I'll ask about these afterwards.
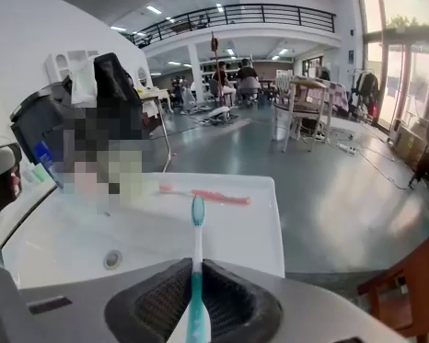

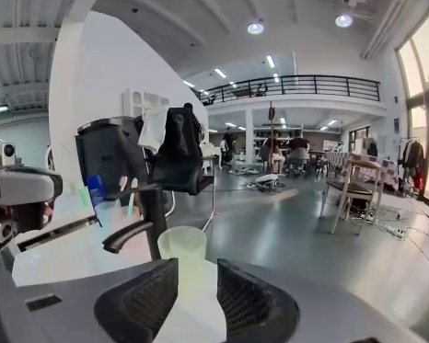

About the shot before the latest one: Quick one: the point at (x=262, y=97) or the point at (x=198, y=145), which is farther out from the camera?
The point at (x=262, y=97).

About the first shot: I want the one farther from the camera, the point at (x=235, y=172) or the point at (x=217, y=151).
The point at (x=217, y=151).

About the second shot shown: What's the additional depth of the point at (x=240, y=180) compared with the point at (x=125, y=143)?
2.04 metres.

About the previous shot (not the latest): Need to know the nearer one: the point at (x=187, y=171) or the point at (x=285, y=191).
The point at (x=285, y=191).

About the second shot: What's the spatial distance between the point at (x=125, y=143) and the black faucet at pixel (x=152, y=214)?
1.11 metres.

